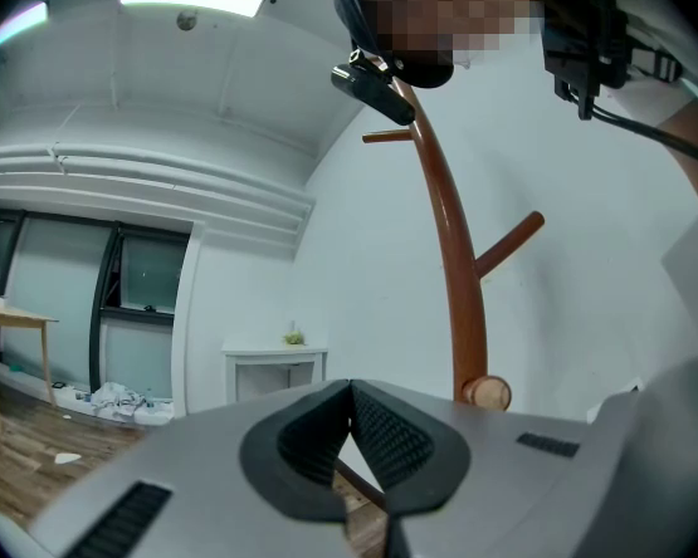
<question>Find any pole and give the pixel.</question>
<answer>column 454, row 245</answer>
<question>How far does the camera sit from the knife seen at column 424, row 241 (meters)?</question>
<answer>not in view</answer>
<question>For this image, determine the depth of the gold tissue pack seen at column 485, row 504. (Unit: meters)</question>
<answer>no gold tissue pack visible</answer>
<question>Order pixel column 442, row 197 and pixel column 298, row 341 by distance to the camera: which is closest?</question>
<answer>pixel column 442, row 197</answer>
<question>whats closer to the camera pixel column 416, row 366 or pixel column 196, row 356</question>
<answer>pixel column 416, row 366</answer>
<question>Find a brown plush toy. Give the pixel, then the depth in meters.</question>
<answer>no brown plush toy in view</answer>
